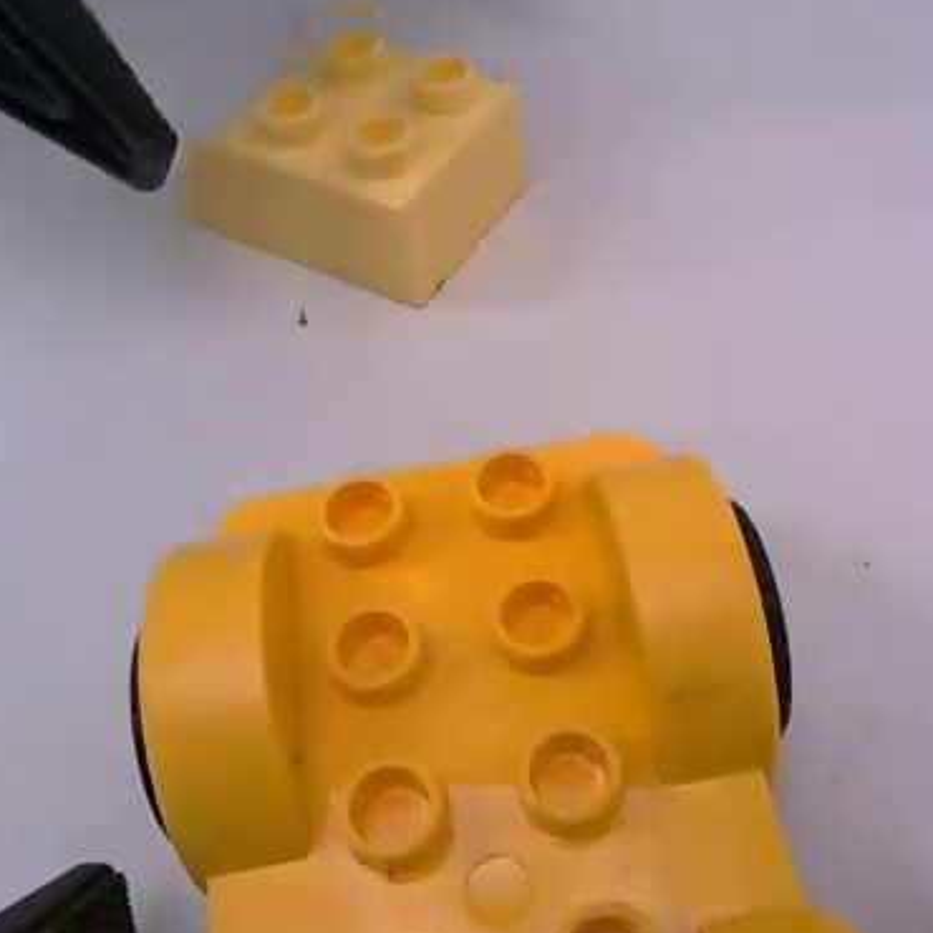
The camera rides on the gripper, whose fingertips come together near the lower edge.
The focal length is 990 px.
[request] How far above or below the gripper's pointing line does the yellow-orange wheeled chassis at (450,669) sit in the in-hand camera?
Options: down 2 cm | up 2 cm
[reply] up 2 cm
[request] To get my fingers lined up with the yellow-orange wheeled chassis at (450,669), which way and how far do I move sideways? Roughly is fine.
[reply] left 1 cm
